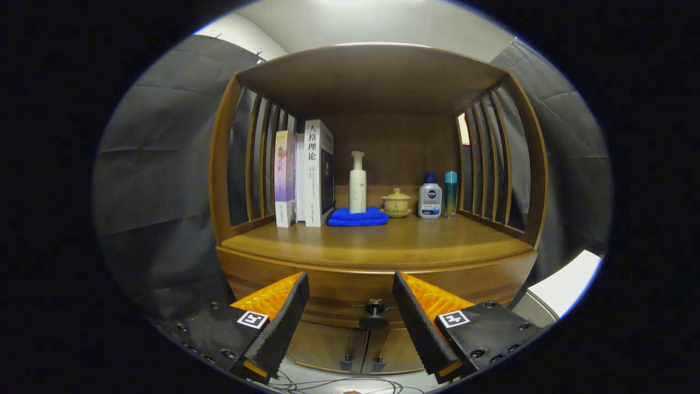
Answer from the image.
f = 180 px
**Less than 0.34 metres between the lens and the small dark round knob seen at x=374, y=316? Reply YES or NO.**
YES

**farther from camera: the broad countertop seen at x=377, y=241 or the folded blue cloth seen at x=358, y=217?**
the folded blue cloth

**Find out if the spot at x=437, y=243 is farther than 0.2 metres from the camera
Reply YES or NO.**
YES

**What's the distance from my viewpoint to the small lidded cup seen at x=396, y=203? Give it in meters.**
~0.446 metres

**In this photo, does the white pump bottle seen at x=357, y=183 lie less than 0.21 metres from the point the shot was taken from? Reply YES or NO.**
NO

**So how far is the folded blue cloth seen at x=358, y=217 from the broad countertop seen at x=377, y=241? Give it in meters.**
~0.109 metres

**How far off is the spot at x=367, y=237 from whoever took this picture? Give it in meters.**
~0.308 metres

